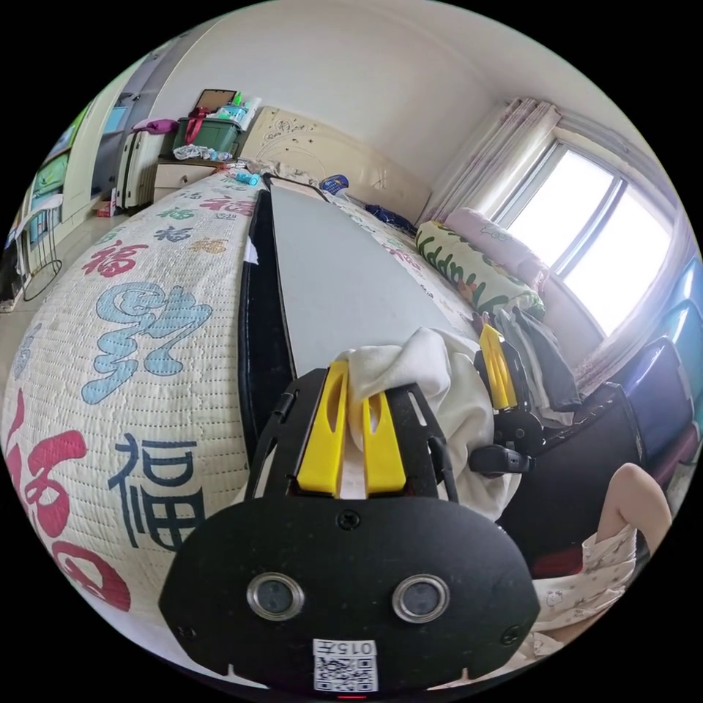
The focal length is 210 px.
Q1. The spot at pixel (377, 201) to the spot at pixel (503, 331), how far (m)?
A1. 3.23

Q2. The spot at pixel (450, 199) to the spot at pixel (396, 263), how far (m)?
A2. 2.85

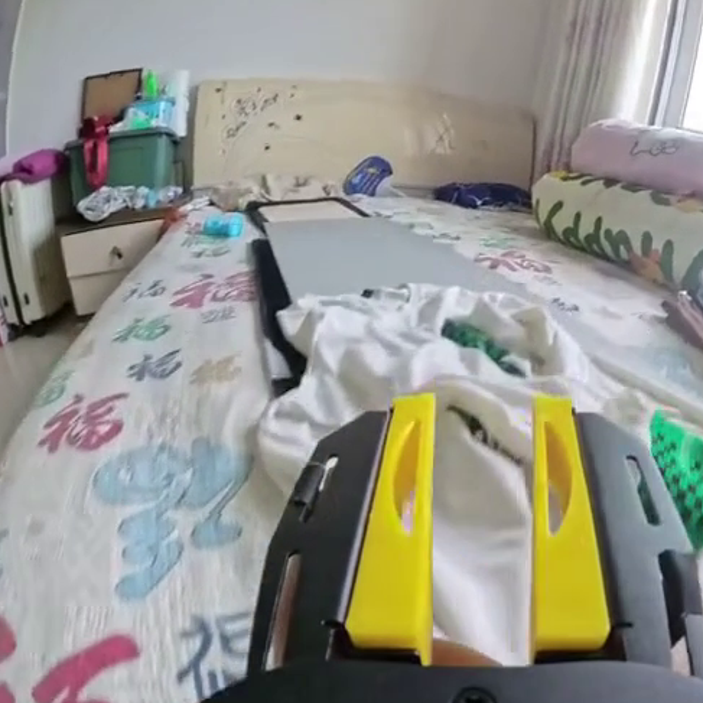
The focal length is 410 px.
Q3. The spot at pixel (429, 59) to the spot at pixel (624, 269), how far (m)?
A3. 2.81

Q4. The spot at pixel (602, 117) to the spot at pixel (419, 101), how far (m)?
A4. 1.64

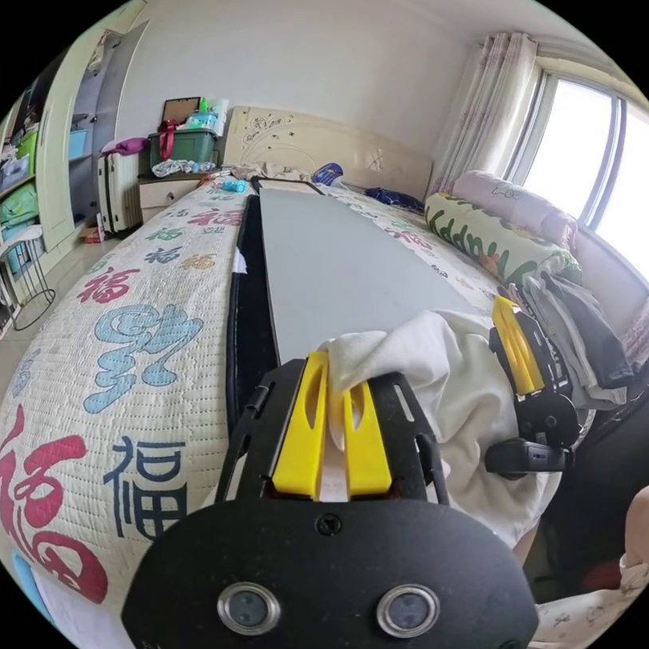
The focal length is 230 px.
Q5. The spot at pixel (233, 321) to the spot at pixel (330, 183), how far (m)?
A5. 3.17

Q6. The spot at pixel (456, 207) to the spot at pixel (229, 340), how far (m)?
A6. 2.30

